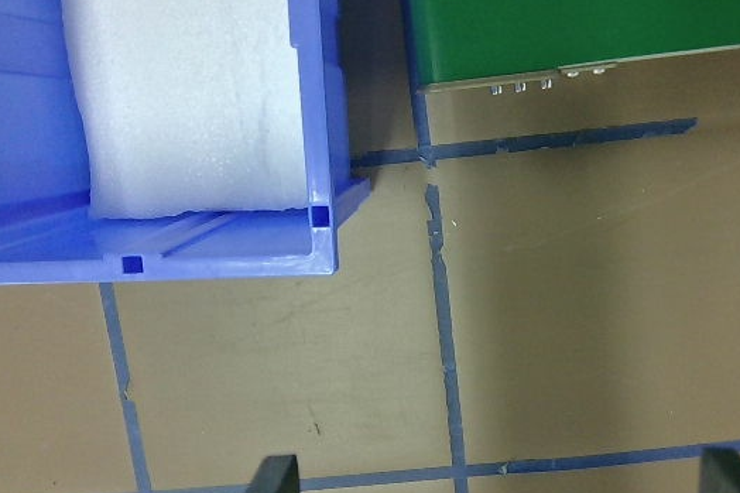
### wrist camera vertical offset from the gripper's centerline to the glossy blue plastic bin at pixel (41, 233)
3.3 cm up

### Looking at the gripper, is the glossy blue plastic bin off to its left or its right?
left

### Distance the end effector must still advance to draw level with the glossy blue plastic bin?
21.5 cm

